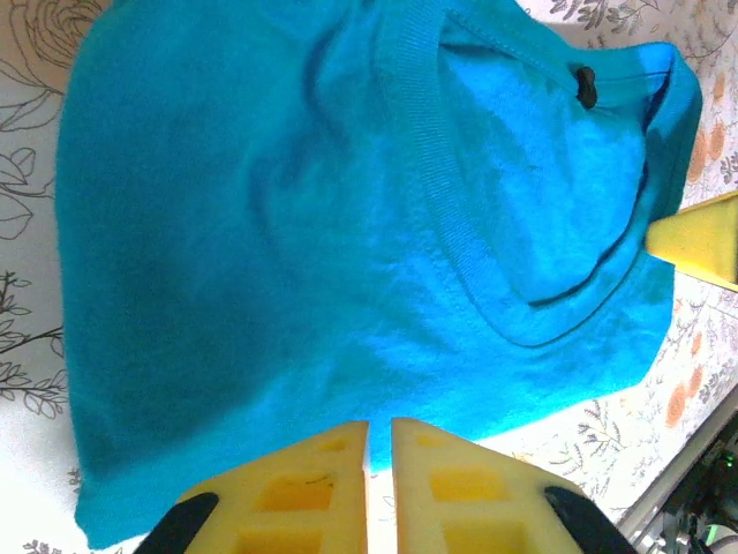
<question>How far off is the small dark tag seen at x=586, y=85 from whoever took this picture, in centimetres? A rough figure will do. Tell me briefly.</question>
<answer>Estimated at 17 cm.</answer>
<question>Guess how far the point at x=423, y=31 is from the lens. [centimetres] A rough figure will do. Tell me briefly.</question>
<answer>12 cm from the camera.</answer>
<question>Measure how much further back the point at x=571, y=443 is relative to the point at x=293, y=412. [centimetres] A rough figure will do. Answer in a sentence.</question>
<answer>That's about 14 cm.</answer>
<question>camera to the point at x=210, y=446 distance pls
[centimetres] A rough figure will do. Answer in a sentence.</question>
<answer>Its depth is about 11 cm.</answer>
